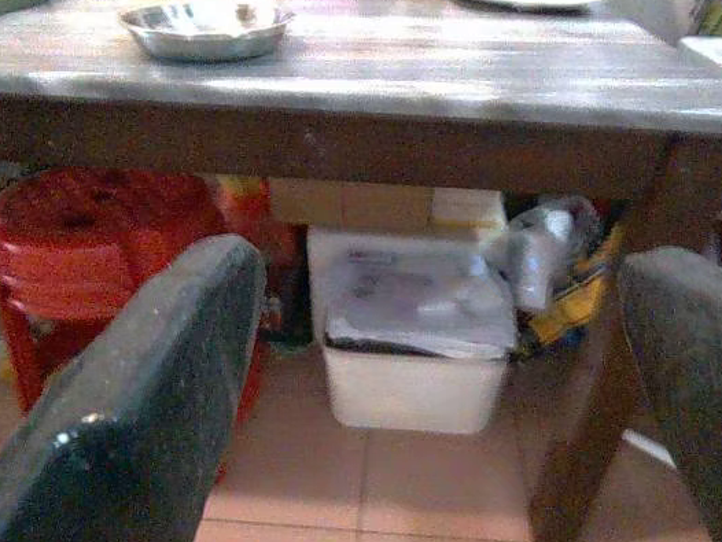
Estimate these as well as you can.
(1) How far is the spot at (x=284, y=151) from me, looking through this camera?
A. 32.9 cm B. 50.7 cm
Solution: B
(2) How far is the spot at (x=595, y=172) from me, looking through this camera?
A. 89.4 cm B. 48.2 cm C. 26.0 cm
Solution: B
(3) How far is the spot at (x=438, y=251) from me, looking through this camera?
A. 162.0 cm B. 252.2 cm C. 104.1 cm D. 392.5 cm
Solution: C
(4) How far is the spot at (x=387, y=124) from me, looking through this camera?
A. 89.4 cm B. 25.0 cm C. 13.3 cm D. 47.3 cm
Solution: D
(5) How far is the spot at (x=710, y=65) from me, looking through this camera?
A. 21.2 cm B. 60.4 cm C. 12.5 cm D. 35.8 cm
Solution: B
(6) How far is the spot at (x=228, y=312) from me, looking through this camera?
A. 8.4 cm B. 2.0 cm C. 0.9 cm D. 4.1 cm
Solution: A
